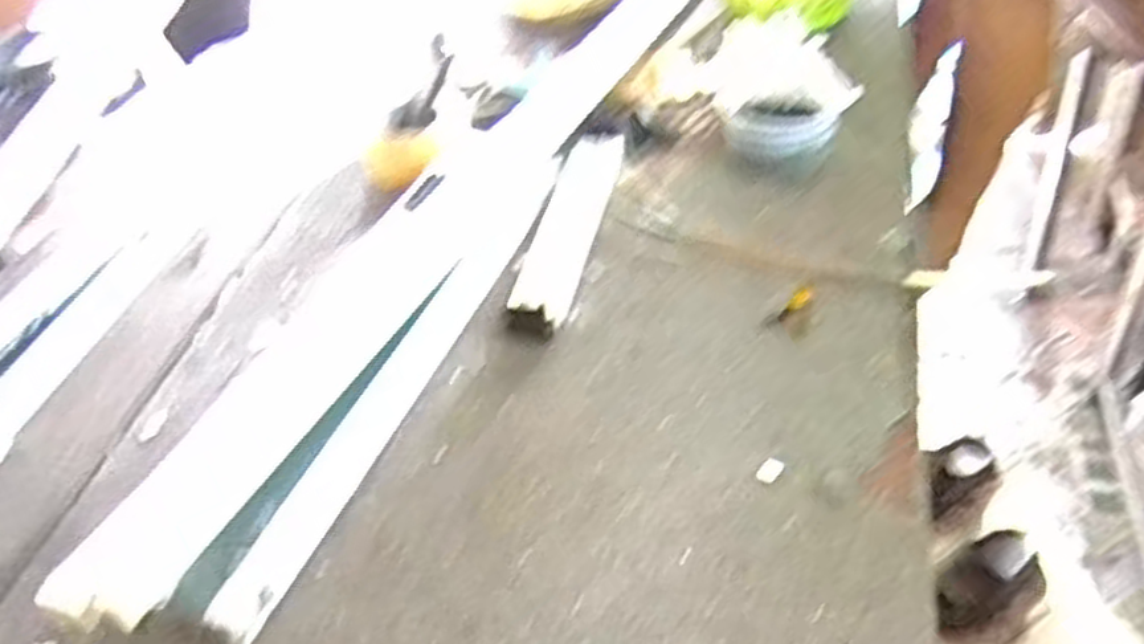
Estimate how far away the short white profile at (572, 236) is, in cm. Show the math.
Edge pixels: (601, 135), (530, 331)
Actual span ≈ 19.6 cm
Span in pixels = √((601 − 530)² + (331 − 135)²) = 208 px
Focal length ≈ 980 px
Distance = focal length × actual span / span in pixels = 980 × 19.6 / 208 = 92.3 cm
